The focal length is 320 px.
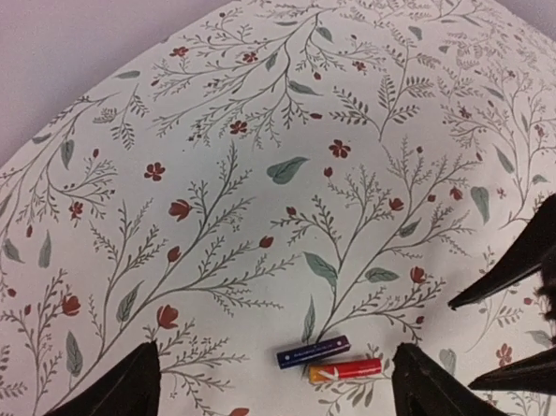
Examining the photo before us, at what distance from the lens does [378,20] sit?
324mm

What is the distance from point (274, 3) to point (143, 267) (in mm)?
330

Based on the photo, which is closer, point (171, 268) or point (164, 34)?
point (171, 268)

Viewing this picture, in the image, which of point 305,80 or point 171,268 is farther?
point 305,80

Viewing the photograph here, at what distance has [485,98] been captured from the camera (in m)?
0.275

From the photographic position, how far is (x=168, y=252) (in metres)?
0.202

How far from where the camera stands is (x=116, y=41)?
270 mm

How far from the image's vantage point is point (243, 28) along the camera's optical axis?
30.7 cm

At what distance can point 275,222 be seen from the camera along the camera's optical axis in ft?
0.699

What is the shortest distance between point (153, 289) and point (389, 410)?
0.168 m

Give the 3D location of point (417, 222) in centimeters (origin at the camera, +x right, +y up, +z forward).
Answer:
(10.0, -1.0, 21.4)

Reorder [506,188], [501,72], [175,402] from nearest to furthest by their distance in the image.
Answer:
[175,402], [506,188], [501,72]

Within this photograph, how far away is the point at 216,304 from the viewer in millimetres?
189

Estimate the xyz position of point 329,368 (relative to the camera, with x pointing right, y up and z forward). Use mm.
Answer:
(30, -92, 165)

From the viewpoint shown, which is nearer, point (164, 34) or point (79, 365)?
point (79, 365)

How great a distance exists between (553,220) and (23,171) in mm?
369

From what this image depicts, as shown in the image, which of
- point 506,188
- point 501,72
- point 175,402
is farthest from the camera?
point 501,72

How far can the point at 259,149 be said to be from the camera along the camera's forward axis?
0.780ft

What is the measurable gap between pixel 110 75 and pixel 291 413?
0.334 meters

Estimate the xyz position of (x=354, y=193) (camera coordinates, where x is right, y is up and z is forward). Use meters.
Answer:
(0.054, 0.011, 0.224)

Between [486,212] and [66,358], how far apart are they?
1.075 ft

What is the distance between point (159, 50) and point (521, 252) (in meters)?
0.346

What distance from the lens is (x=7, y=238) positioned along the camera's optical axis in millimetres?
201
